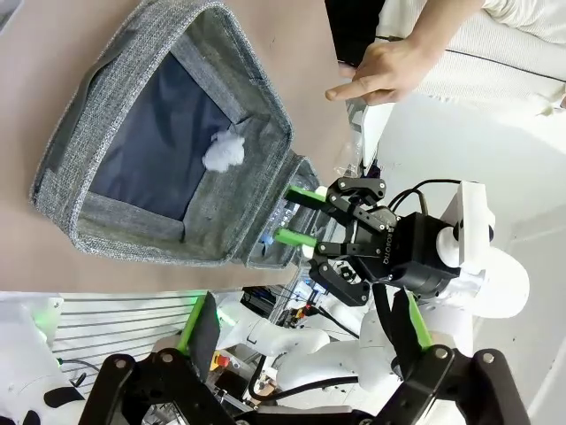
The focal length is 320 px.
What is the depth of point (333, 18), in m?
0.702
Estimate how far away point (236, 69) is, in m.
0.325
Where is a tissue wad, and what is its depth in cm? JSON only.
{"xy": [223, 150], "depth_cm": 44.7}
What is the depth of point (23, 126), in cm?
18.5
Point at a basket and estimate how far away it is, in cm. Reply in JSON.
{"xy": [95, 133], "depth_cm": 19.3}
